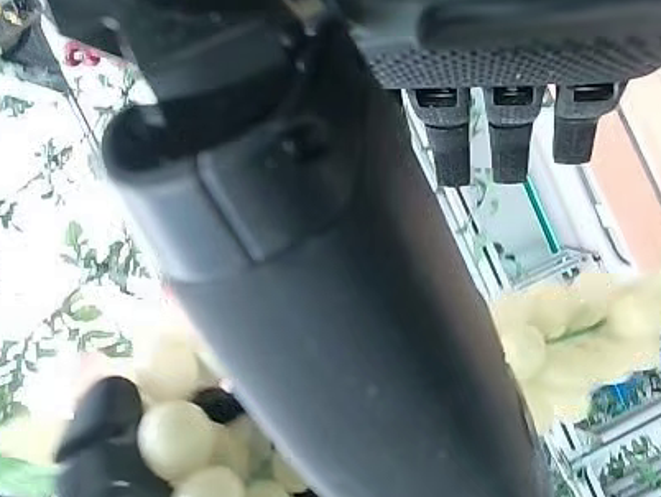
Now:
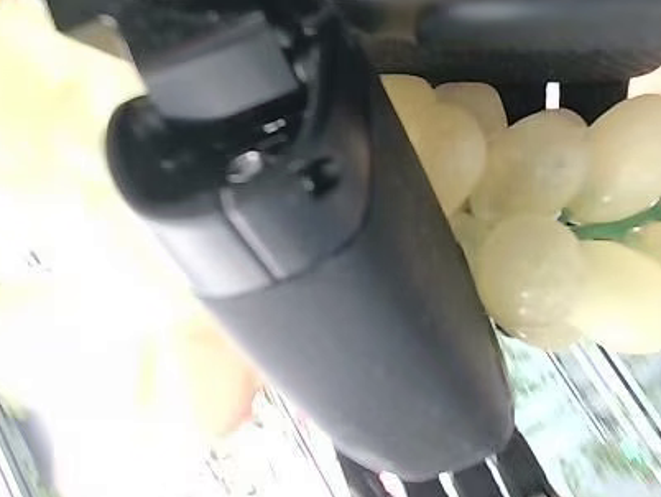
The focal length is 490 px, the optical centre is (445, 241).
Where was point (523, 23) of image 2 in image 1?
on the gripper
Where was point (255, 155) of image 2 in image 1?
moved
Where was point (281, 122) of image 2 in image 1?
moved
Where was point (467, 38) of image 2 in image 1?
on the gripper
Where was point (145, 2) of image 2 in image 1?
on the gripper
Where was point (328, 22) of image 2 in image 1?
on the gripper
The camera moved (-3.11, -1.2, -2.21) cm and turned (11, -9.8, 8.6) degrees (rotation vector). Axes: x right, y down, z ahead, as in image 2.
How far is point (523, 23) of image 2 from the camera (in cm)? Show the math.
In image 1: it moves with the camera, so can't triangulate
Depth by eye ≈ 6.3 cm
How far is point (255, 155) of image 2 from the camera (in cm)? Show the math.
In image 1: it moved, so can't triangulate
Depth by eye ≈ 5.4 cm
